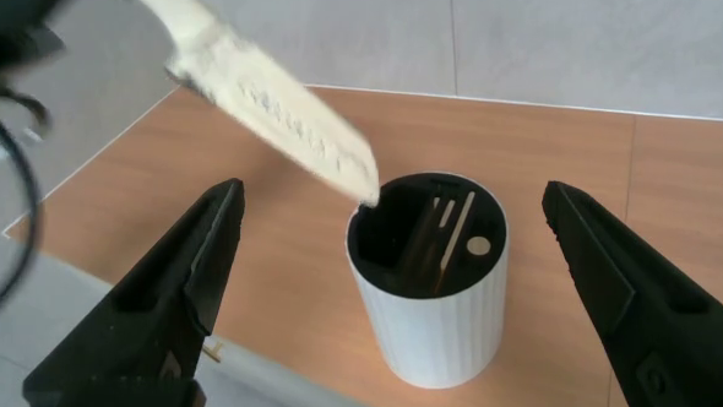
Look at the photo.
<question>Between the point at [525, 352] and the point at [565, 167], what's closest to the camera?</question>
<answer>the point at [525, 352]</answer>
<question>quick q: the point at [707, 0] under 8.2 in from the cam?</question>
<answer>nope</answer>
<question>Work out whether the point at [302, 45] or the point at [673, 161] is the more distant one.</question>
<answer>the point at [302, 45]</answer>
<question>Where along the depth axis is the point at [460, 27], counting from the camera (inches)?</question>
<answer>approx. 27.5 in</answer>
